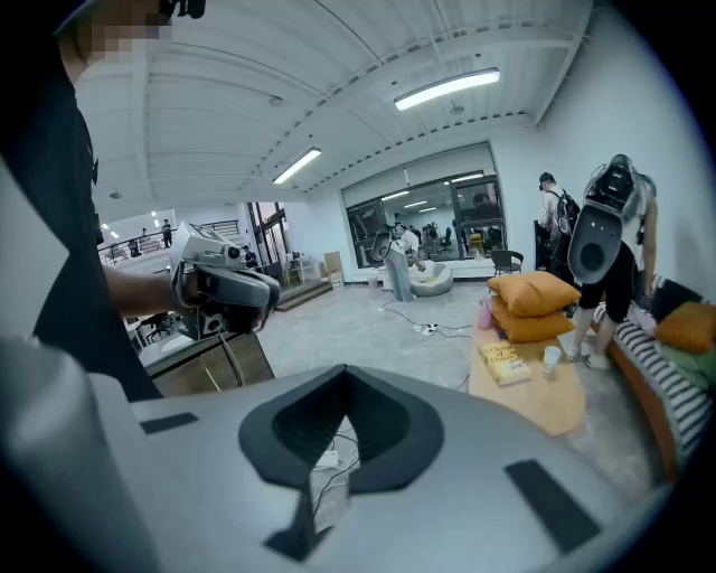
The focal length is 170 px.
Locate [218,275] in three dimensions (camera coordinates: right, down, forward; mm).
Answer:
(-151, -12, 159)

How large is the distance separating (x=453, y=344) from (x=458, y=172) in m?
3.152

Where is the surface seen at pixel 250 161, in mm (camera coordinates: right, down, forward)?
(-1689, -2029, 2116)

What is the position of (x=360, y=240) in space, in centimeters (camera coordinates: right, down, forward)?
(16.3, -116.4, 413.3)

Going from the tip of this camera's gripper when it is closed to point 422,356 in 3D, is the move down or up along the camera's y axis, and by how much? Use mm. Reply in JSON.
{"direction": "down", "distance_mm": 573}

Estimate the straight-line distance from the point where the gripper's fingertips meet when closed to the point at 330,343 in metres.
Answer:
1.933

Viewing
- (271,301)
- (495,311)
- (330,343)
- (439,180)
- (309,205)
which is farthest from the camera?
(309,205)

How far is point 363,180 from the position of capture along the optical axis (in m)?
3.549

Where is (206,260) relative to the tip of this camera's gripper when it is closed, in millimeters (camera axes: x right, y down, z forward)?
(-188, -88, 73)

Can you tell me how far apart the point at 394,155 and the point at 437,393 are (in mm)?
3961

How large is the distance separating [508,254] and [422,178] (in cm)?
221.3

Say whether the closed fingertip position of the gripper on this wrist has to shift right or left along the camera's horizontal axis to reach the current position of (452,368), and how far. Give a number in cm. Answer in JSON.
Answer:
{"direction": "right", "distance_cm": 78.3}

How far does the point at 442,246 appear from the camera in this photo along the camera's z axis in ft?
11.209

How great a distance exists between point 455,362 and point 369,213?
3.538 meters

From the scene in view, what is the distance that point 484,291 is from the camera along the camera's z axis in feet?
7.628

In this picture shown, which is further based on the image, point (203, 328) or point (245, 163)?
point (245, 163)

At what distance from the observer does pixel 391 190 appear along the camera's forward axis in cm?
336.3

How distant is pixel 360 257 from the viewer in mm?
4294

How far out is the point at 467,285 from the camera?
2734mm

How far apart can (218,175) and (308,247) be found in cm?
284.9

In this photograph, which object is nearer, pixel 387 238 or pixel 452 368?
pixel 452 368

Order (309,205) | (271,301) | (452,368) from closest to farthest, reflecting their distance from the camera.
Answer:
1. (271,301)
2. (452,368)
3. (309,205)

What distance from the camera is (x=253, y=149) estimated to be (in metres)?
1.866

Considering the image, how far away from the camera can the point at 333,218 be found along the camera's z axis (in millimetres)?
4040

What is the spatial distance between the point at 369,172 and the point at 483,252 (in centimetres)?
296.2

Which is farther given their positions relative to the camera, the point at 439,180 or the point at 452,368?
the point at 439,180

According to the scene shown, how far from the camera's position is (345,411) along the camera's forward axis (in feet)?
0.322
